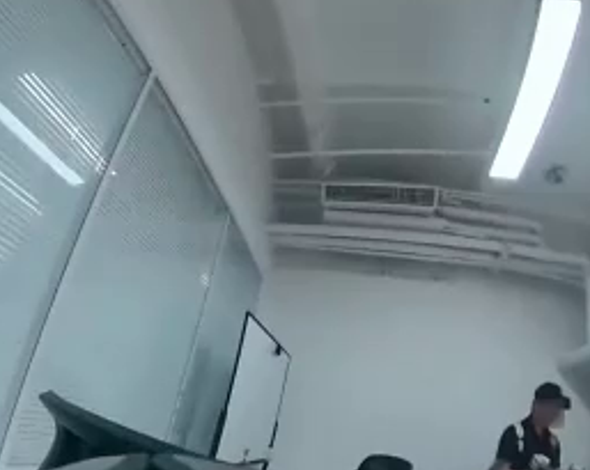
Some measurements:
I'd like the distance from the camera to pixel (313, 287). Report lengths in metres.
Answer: About 3.517 metres from the camera.
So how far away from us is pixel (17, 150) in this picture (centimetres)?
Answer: I'd estimate 74.0 centimetres.
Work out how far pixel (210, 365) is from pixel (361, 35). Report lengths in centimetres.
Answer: About 241.9 centimetres, straight-line.
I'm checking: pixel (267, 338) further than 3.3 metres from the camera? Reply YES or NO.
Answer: NO
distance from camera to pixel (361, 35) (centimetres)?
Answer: 235.0 centimetres or so.
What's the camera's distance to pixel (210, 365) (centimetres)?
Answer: The depth is 217.9 centimetres.
